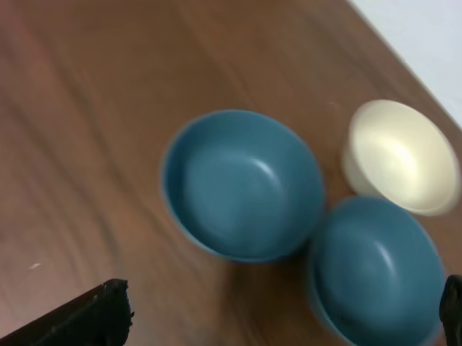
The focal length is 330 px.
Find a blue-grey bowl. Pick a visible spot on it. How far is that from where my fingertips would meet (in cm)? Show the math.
Where the fingertips would meet: at (275, 295), depth ≈ 9.5 cm
Blue-grey bowl: at (242, 184), depth ≈ 39.8 cm
Ahead = object depth - fingertip depth = 39.8 - 9.5 = 30.3 cm
Right of the fingertips ≈ -4.4 cm
Down from the fingertips ≈ -2.8 cm
Total distance = sqrt(ahead^2 + right^2 + down^2) = sqrt(30.3^2 + (-4.4)^2 + (-2.8)^2) = 30.7 cm
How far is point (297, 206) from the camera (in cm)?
38.6
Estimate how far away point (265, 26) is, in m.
0.538
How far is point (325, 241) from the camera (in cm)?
40.4
